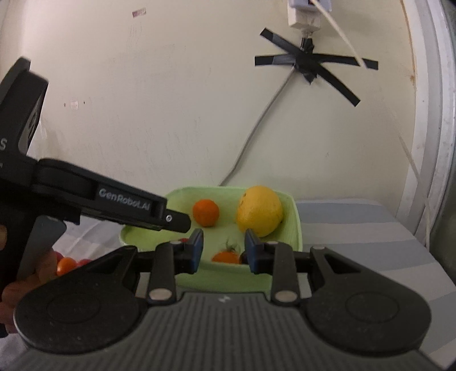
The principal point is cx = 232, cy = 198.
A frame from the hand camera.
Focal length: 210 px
Suppose the camera sits at the origin with axes x right, y down, z forward. Where, in millimetres, is the lemon?
=> 41, 31, 237
